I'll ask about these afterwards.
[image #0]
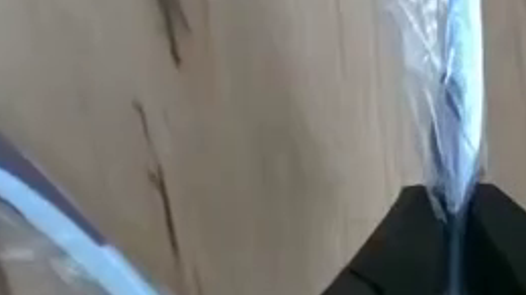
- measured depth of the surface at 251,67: 125 millimeters.
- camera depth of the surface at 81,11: 128 millimeters.
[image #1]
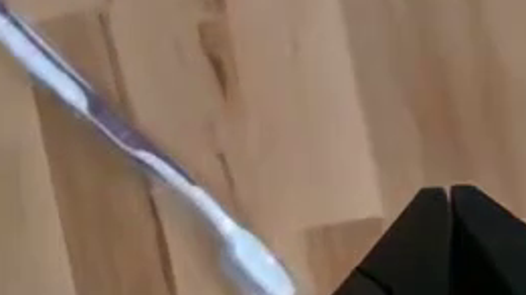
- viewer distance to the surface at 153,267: 274 millimeters.
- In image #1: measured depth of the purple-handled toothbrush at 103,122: 271 millimeters.
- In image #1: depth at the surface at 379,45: 234 millimeters.
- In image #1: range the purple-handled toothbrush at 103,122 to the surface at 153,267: 60 millimeters.
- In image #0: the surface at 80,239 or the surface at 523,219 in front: The surface at 523,219.
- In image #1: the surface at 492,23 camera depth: 220 millimeters.
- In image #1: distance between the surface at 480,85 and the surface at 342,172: 60 millimeters.
